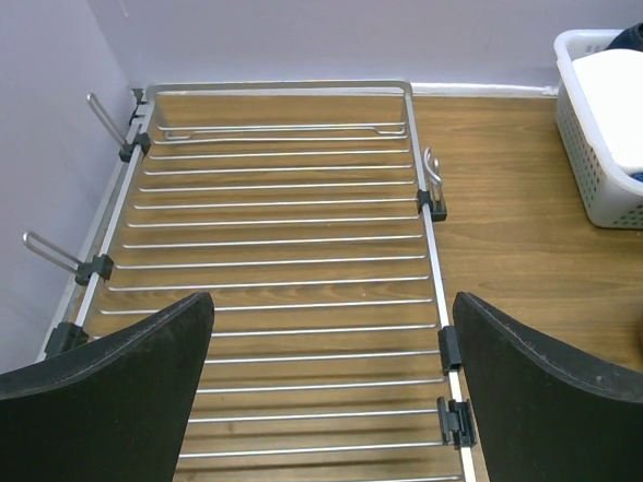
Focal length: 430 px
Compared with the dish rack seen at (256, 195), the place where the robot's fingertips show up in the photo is lower.
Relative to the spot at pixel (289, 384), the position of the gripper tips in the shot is higher.
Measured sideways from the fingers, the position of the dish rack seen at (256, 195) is 10.5 cm to the left.
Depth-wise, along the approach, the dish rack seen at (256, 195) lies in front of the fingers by 29.4 cm.
